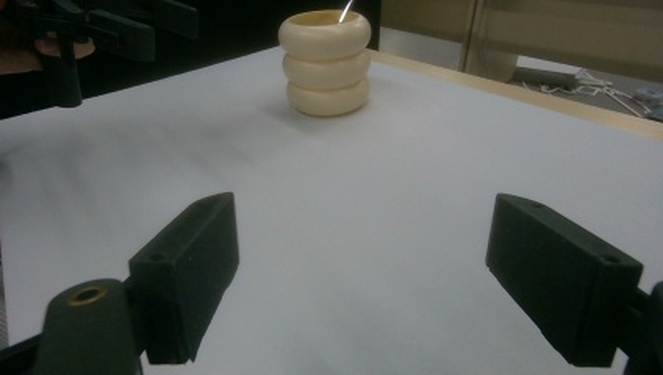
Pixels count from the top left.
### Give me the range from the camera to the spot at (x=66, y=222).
27.7 cm

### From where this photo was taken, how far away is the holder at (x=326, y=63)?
36.1 cm

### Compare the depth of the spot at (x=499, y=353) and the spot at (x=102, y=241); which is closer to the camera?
The spot at (x=499, y=353)

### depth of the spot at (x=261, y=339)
18.9 cm

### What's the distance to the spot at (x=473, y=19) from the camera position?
162.5 cm

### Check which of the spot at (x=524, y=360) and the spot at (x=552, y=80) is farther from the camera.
The spot at (x=552, y=80)

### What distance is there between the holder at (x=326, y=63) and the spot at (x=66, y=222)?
27.9 cm

